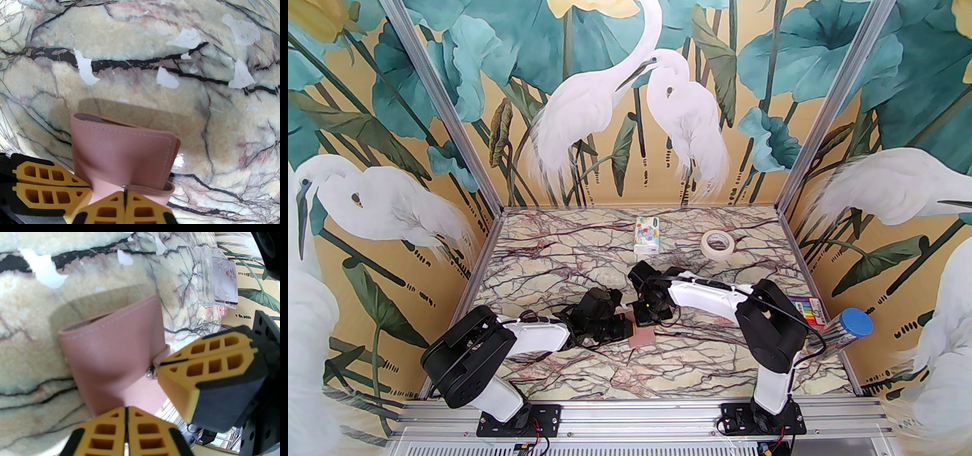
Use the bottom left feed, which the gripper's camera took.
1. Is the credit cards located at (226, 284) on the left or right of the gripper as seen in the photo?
right
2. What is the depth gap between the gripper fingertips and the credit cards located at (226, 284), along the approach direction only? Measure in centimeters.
16.3 cm
